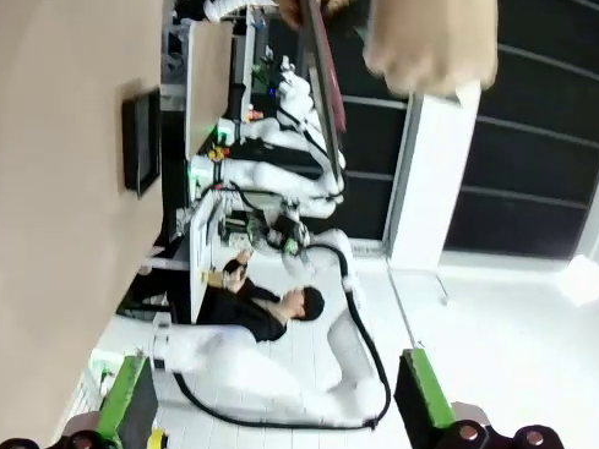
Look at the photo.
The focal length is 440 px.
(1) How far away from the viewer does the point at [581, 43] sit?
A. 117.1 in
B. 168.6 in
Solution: B
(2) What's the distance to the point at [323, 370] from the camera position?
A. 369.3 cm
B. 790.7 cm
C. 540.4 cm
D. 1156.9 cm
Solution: A
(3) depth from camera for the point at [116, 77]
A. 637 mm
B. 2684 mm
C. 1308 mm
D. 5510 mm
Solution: A
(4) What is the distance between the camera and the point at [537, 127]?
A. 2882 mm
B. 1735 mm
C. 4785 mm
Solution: C
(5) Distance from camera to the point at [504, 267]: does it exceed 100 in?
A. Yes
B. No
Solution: A
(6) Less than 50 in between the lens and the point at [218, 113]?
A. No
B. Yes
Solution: A
